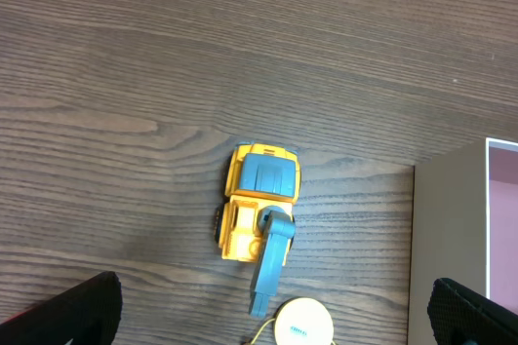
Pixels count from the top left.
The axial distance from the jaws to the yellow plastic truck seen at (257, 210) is 12 centimetres.
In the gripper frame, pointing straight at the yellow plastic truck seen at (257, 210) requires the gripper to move down.
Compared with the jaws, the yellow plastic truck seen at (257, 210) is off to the left.
